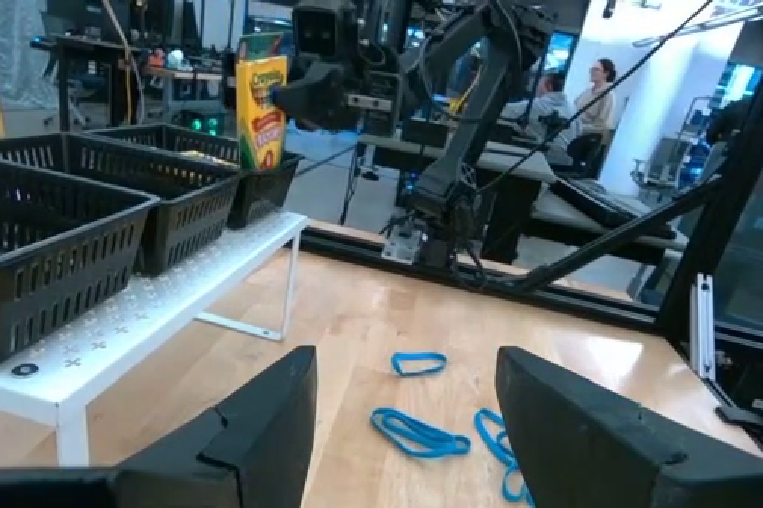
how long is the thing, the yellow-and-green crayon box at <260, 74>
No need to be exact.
0.08 m
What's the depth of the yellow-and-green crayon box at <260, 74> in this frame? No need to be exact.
0.38 m
